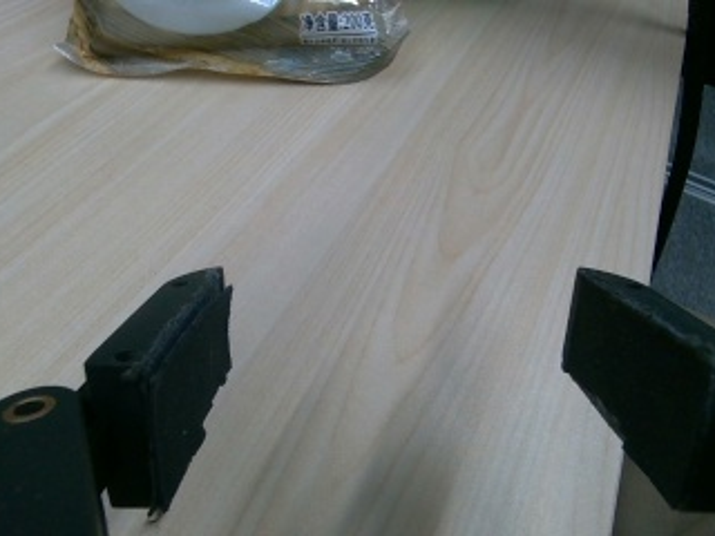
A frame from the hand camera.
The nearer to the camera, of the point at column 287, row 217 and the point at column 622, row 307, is the point at column 622, row 307.
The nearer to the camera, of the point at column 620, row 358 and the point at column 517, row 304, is the point at column 620, row 358.
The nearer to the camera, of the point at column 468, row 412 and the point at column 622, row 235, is the point at column 468, row 412.
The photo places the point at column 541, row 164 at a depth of 205 millimetres.
